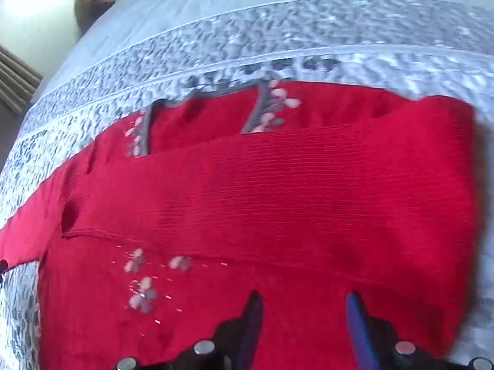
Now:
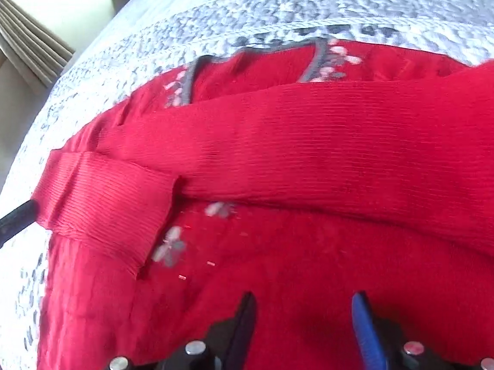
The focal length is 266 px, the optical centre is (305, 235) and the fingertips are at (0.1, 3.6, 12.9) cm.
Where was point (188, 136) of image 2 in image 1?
[148, 188]
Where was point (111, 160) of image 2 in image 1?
[83, 211]
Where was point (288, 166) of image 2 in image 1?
[235, 219]
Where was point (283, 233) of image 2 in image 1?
[234, 285]
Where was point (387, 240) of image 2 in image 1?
[321, 288]
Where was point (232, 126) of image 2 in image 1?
[185, 179]
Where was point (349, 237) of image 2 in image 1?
[289, 287]
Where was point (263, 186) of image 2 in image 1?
[215, 240]
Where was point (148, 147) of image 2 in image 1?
[114, 199]
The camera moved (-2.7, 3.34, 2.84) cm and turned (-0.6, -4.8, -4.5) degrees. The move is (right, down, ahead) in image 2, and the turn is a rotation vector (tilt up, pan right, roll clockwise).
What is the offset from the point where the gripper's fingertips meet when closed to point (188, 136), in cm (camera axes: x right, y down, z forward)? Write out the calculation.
Same point in image 1: (148, 188)
Lens distortion: too large to triangulate
Depth ≈ 20.7 cm
Right of the camera ≈ -10.3 cm
Down from the camera ≈ -8.8 cm
Offset = (right, down, depth) − fingertips = (-10.3, -8.8, 20.7) − (0.1, 3.6, 12.9) = (-10.4, -12.4, 7.8) cm
Between the fingers? no
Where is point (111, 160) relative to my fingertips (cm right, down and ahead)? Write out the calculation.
Same point in image 1: (83, 211)
Lens distortion: too large to triangulate
Depth ≈ 22.4 cm
Right of the camera ≈ -21.0 cm
Down from the camera ≈ -8.1 cm
Offset = (right, down, depth) − fingertips = (-21.0, -8.1, 22.4) − (0.1, 3.6, 12.9) = (-21.1, -11.7, 9.5) cm
Between the fingers? no
